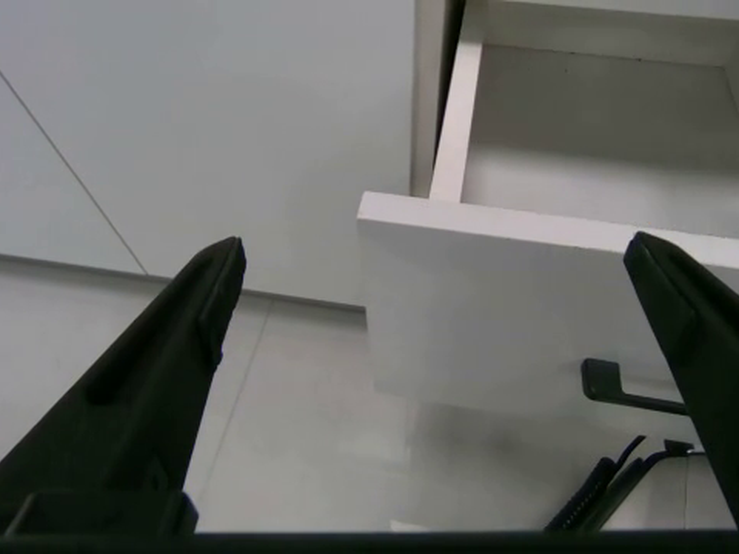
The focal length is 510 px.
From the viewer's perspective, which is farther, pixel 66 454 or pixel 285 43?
pixel 285 43

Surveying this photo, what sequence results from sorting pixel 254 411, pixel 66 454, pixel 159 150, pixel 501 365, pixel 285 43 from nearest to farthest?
1. pixel 66 454
2. pixel 501 365
3. pixel 285 43
4. pixel 159 150
5. pixel 254 411

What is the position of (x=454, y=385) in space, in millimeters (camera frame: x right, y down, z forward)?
(59, 74, 341)

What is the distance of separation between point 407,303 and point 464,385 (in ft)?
0.35

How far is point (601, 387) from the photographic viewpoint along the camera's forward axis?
0.905ft

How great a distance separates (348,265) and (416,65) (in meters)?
0.26

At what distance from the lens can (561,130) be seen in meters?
0.51

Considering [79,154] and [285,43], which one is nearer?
[285,43]

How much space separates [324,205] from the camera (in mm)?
515

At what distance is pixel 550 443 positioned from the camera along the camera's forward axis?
25.51 inches

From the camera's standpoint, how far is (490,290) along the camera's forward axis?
0.24m

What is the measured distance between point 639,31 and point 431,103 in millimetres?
313

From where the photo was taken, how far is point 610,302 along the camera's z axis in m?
0.23

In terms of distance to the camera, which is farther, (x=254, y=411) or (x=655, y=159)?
(x=254, y=411)

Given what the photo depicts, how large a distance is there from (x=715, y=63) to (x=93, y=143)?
68.2cm

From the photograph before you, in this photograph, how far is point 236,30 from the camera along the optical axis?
38.6cm

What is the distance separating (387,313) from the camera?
276mm

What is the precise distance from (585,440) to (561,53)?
1.607 feet

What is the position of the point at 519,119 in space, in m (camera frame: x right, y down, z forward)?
(0.159, -0.167, 0.522)

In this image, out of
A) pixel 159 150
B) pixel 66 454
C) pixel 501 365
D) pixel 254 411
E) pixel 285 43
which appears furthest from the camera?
pixel 254 411

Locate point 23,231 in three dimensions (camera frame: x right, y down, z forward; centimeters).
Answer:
(-43.7, -5.8, 66.2)

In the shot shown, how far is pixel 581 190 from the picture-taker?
1.520ft
